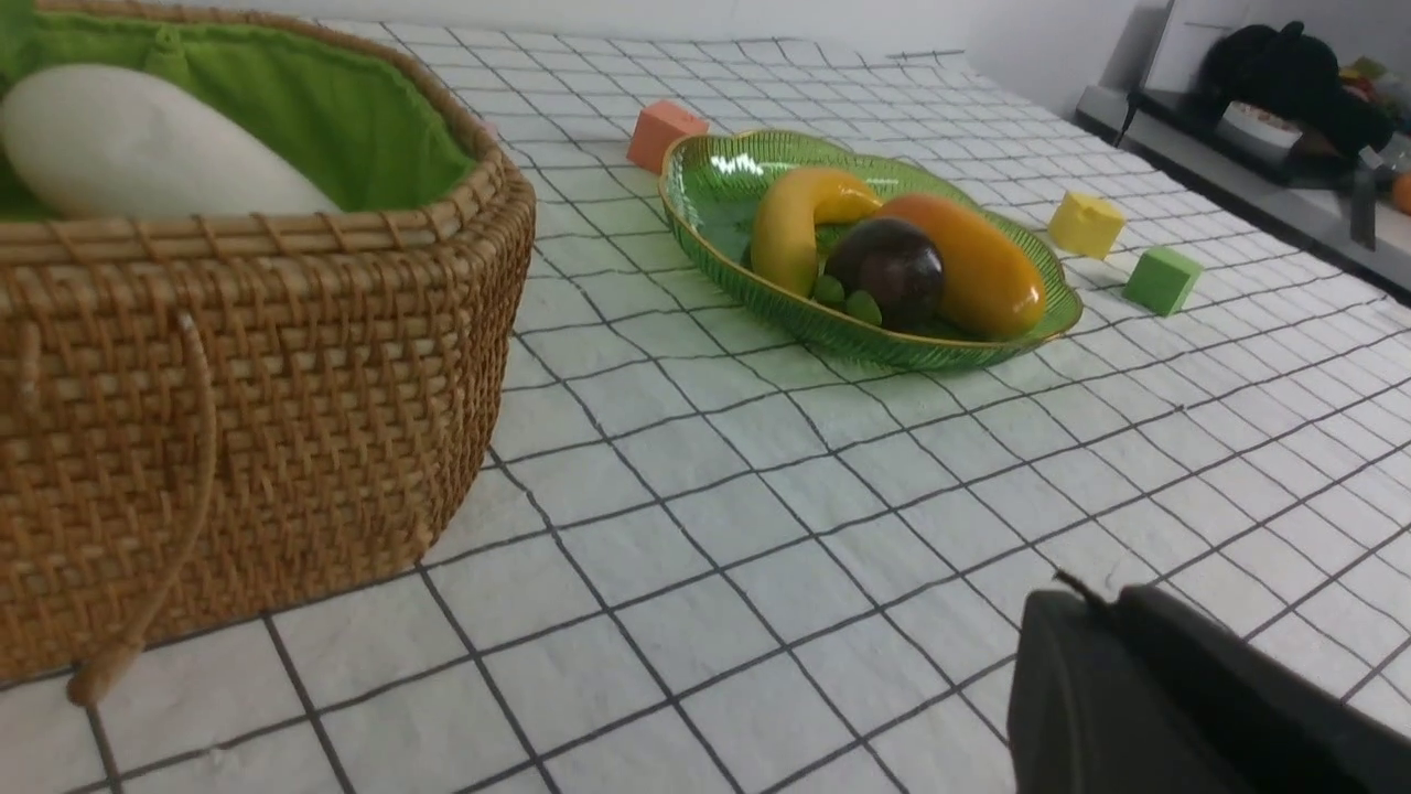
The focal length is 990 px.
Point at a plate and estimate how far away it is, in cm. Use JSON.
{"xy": [722, 169], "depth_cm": 61.6}
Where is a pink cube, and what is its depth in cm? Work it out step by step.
Position in the image: (664, 122)
Opposite edges: (648, 169), (681, 108)
Span in the image = sqrt((681 - 648)^2 + (169 - 108)^2) = 69 px
Real span ≈ 4.4 cm
Distance from the camera = focal length * real span / span in the image = 990 * 4.4 / 69 = 63.1 cm
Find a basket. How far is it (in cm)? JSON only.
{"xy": [251, 360], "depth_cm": 23.9}
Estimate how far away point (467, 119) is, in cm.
31.8
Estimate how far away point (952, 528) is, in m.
0.424
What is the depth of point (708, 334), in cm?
50.0
